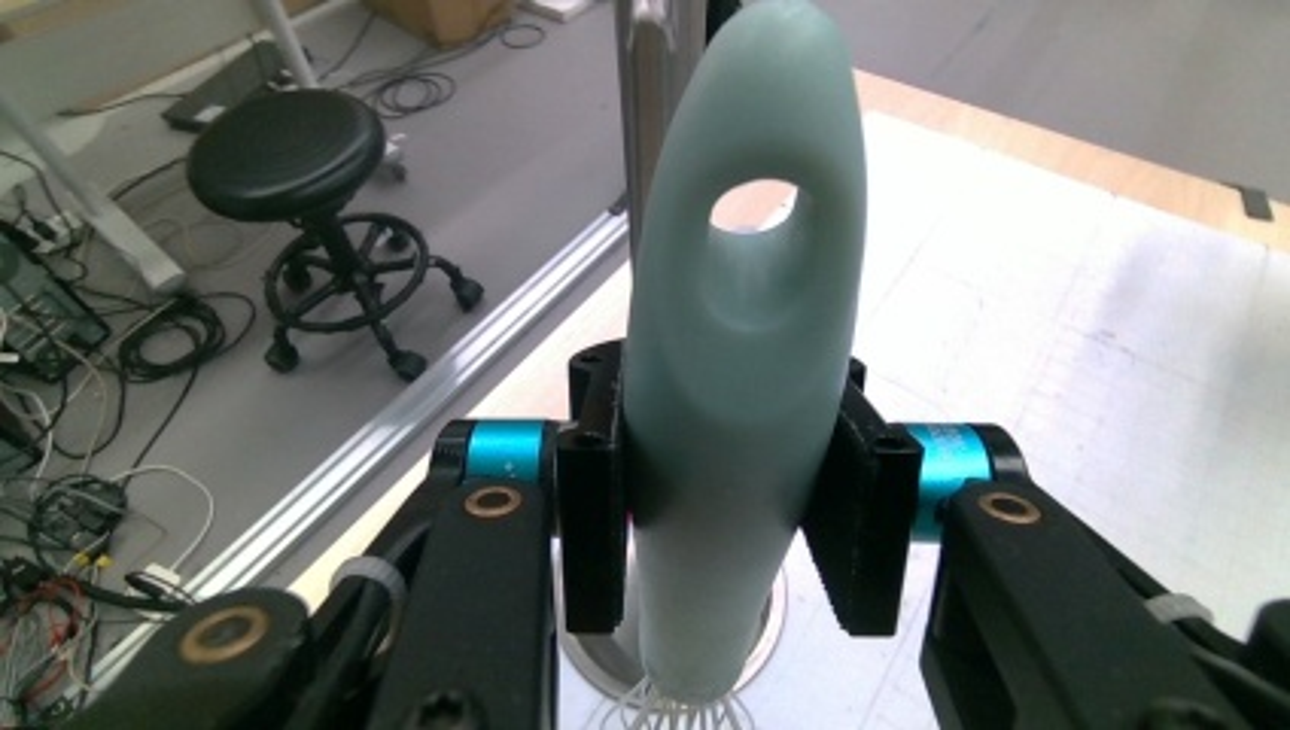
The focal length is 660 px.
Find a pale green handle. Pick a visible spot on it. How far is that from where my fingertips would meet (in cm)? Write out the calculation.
Where the fingertips would meet: pixel (705, 402), depth ≈ 11.2 cm
Pale green handle: pixel (740, 326), depth ≈ 7.8 cm
Forward = object depth - fingertip depth = 7.8 - 11.2 = -3.4 cm
Right of the fingertips ≈ 0.1 cm
Down from the fingertips ≈ -1.1 cm
Total distance = sqrt(forward^2 + right^2 + down^2) = sqrt((-3.4)^2 + 0.1^2 + (-1.1)^2) = 3.6 cm
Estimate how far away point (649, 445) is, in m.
0.089
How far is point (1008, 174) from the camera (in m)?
0.651
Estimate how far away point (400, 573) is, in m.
0.070
